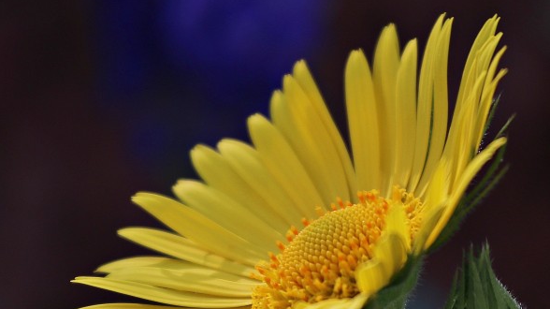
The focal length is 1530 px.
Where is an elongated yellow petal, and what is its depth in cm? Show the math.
Location: (163, 293)
Edge pixels: (73, 280), (247, 304)
Size in the image = √((247 − 73)² + (304 − 280)²) = 176 px
Physical size ≈ 1.6 cm
Distance = focal length × physical size ÷ size in the image = 1530 × 1.6 ÷ 176 = 13.9 cm
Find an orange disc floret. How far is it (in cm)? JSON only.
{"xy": [325, 256], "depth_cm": 14.2}
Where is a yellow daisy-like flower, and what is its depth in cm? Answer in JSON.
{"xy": [301, 211], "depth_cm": 15.3}
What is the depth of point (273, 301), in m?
0.14
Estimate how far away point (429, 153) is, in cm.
14.1
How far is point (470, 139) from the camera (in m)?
0.12
